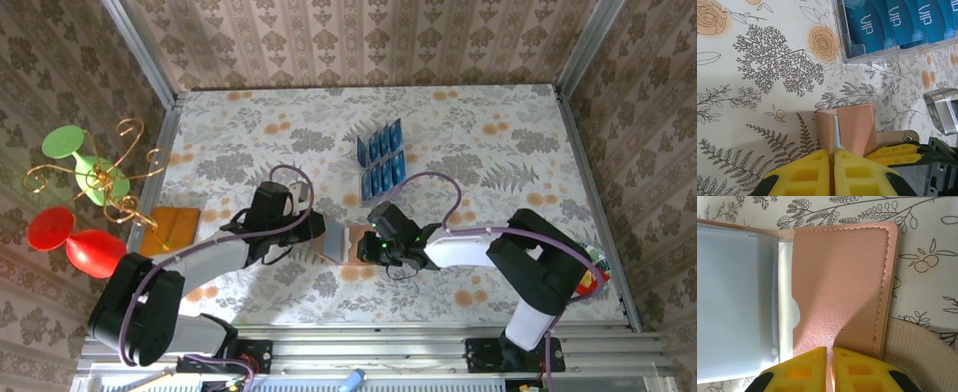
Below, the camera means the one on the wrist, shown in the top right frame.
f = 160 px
i need the depth for the credit cards near (900, 21) -> about 6.8 in
How far does the spot at pixel (839, 77) lie from the point of view of this shot? -> about 7.3 in
Estimate the true distance between the spot at pixel (836, 121) and the credit cards near (900, 21). -> about 5.1 in
Distance from camera to the spot at pixel (737, 27): does it exceed 2.7 in? -> yes
Q: distance between the spot at pixel (884, 126) and the spot at pixel (738, 184)? -> about 7.4 in
Say which is more distant from the camera: the spot at pixel (799, 74) or the spot at pixel (738, 184). -> the spot at pixel (799, 74)
